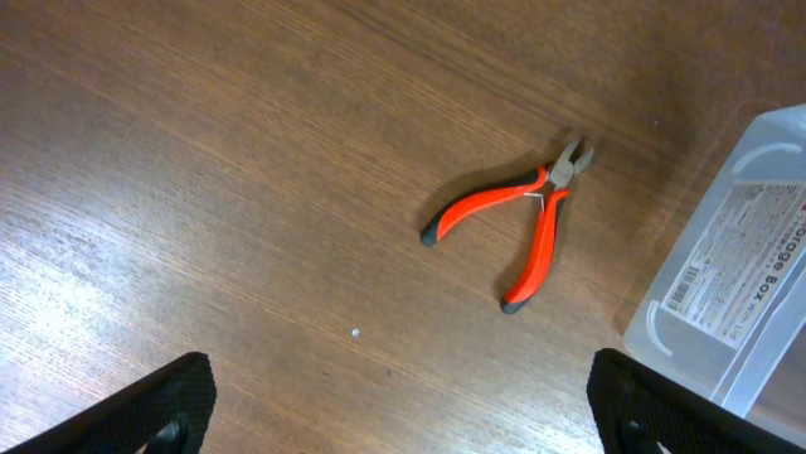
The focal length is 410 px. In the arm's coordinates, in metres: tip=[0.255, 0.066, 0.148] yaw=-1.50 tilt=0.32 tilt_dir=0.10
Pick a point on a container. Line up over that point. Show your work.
Container: at (714, 328)
Spot straight below the gripper: (405, 248)
Error right in the picture ~ 0.146 m
Error up in the picture ~ -0.023 m
Picture right, in the arm's axes = (cos(yaw), sin(yaw)) = (cos(-1.50), sin(-1.50)) = (0.071, -0.997)
Picture up, in the arm's axes = (-sin(yaw), cos(yaw)) = (0.997, 0.071)
Move = error right * picture right + error up * picture up = 0.146 * (0.071, -0.997) + (-0.023) * (0.997, 0.071) = (-0.013, -0.147) m
New position = tip + move = (0.255, 0.066) + (-0.013, -0.147) = (0.242, -0.081) m
Length of the move = sqrt((-0.013)**2 + (-0.147)**2) = 0.148 m
Already lined up (within 0.02 m)? 0.148 >= 0.02, so no
